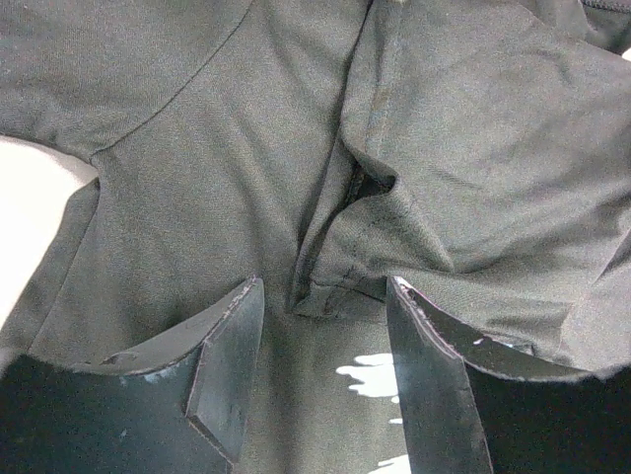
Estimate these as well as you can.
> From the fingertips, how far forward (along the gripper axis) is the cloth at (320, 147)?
It's 4.8 centimetres.
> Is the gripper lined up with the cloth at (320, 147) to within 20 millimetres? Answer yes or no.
No
